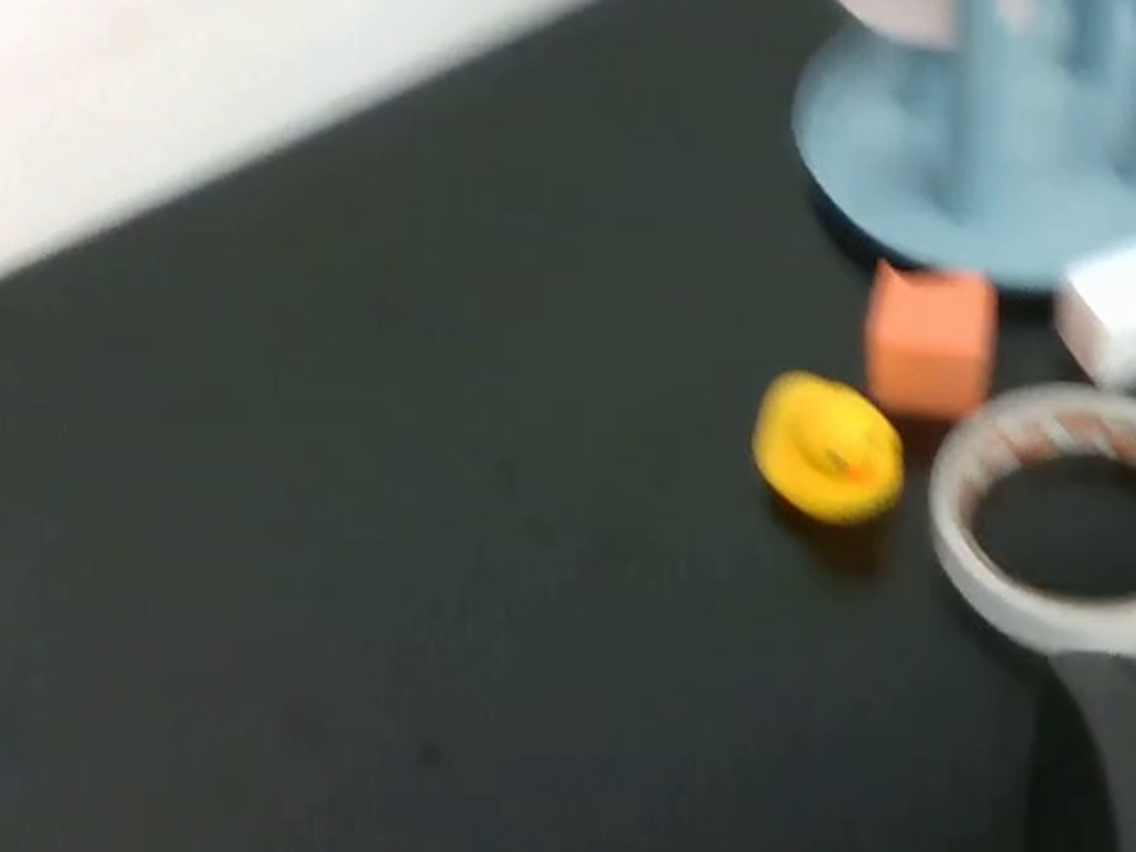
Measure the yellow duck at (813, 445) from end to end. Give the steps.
Actual size ≈ 5.3 cm
Opposite edges: (757, 425), (901, 478)
Apparent size = √((901 - 757)² + (478 - 425)²) = 153 px
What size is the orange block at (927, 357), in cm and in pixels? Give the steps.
Actual size ≈ 5.3 cm
Opposite edges: (921, 416), (936, 274)
Apparent size = √((936 - 921)² + (416 - 274)²) = 143 px
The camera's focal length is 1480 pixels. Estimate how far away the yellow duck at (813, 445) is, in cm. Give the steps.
Depth = focal length · actual size / apparent size = 1480 · 5.3 / 153 = 51.3 cm
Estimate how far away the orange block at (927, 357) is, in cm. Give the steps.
Depth = focal length · actual size / apparent size = 1480 · 5.3 / 143 = 54.9 cm
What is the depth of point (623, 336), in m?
0.589
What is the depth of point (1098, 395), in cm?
54.4
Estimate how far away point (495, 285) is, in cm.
61.8
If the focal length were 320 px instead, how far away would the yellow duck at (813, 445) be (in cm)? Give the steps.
Depth = focal length · actual size / apparent size = 320 · 5.3 / 153 = 11.1 cm
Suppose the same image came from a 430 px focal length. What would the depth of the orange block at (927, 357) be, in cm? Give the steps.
Depth = focal length · actual size / apparent size = 430 · 5.3 / 143 = 15.9 cm
